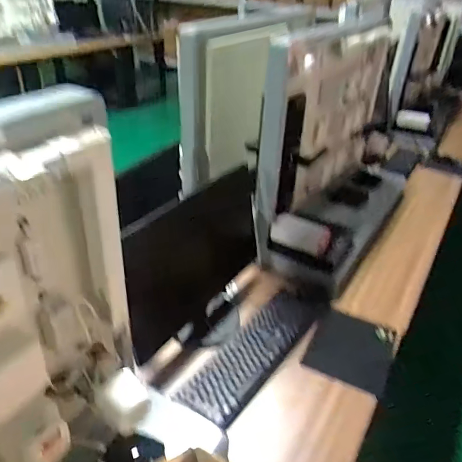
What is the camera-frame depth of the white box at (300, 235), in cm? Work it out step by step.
Opposite edges: (271, 224), (328, 244)
Actual span across the view ≈ 18.7 cm
Span in pixels = √((328 - 271)² + (244 - 224)²) = 60 px
Focal length ≈ 420 px
Depth = focal length × actual span / span in pixels = 420 × 18.7 / 60 = 130.9 cm
